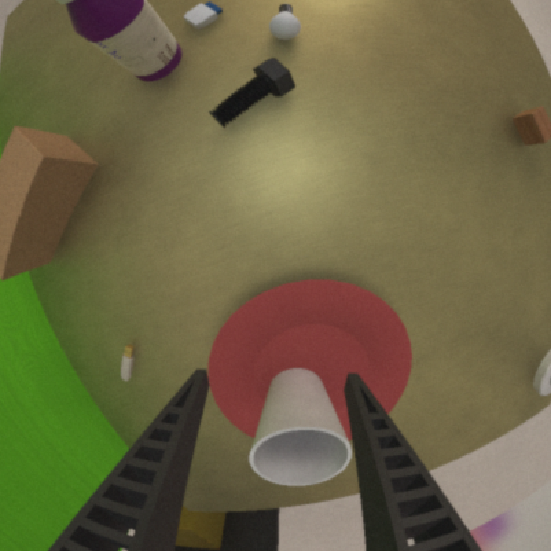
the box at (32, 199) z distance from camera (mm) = 146
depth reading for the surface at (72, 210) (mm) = 211
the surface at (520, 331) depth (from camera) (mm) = 236
